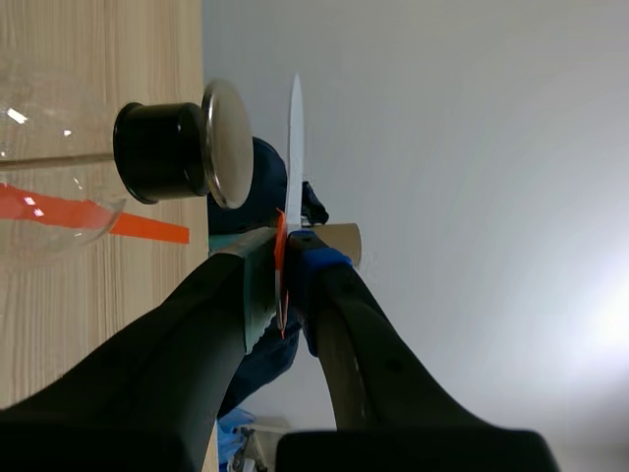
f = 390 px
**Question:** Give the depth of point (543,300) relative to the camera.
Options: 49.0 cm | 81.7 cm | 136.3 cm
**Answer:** 136.3 cm

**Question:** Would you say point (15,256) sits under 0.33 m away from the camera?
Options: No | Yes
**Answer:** Yes

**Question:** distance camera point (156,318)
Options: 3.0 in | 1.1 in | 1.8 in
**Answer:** 3.0 in

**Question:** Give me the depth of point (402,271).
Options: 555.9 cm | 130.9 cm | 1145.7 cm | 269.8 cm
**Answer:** 130.9 cm

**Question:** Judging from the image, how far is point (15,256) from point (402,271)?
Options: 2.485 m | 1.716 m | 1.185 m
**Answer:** 1.185 m

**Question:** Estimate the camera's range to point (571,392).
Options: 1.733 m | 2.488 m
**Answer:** 1.733 m

